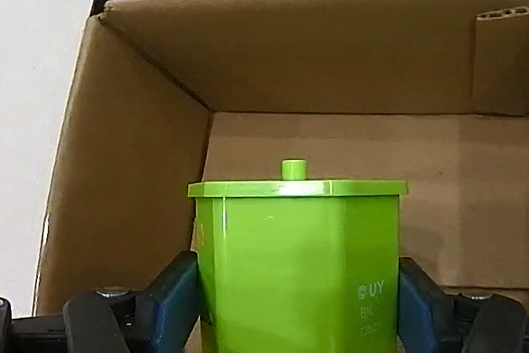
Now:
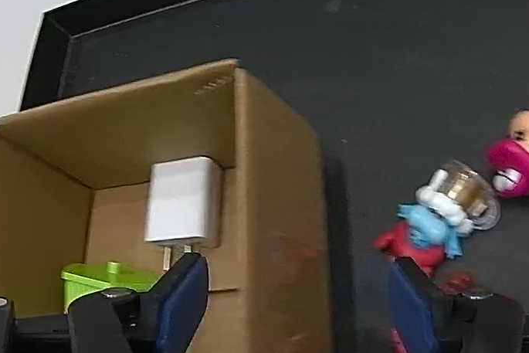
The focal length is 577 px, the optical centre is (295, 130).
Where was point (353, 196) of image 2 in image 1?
out of view
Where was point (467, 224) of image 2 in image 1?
out of view
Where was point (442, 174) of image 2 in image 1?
out of view
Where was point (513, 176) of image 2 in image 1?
out of view
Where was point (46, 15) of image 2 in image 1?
out of view
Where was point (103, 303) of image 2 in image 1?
on the gripper
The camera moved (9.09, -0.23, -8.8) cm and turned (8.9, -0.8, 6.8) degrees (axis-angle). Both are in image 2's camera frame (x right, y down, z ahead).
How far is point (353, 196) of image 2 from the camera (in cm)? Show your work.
Same point in image 1: out of view, so can't triangulate
Estimated depth ≈ 30.7 cm
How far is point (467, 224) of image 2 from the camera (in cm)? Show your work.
Same point in image 1: out of view, so can't triangulate
Estimated depth ≈ 26.8 cm
